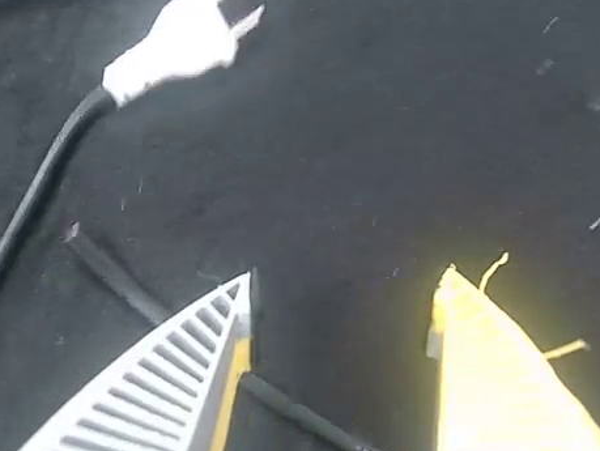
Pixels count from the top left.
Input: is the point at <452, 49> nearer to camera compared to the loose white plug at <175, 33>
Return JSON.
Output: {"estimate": false}
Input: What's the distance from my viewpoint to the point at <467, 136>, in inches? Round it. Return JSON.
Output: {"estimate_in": 8}
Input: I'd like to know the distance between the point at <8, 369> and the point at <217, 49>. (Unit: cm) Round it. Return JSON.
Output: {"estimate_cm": 11}
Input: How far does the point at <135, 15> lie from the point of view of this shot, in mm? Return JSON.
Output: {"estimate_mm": 191}
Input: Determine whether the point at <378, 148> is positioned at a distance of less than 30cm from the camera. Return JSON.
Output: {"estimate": true}
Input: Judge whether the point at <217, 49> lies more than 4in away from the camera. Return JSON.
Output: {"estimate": true}
